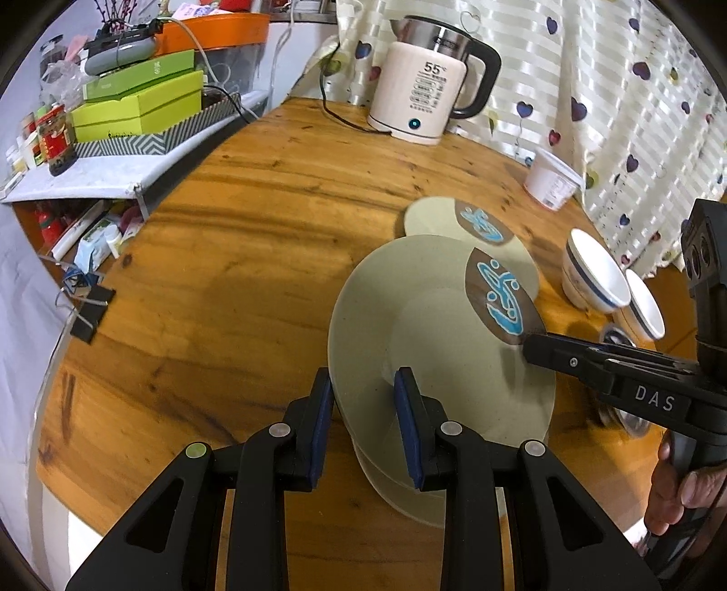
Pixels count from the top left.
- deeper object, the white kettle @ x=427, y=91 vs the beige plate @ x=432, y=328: the white kettle
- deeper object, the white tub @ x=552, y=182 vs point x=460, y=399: the white tub @ x=552, y=182
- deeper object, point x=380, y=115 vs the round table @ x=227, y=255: point x=380, y=115
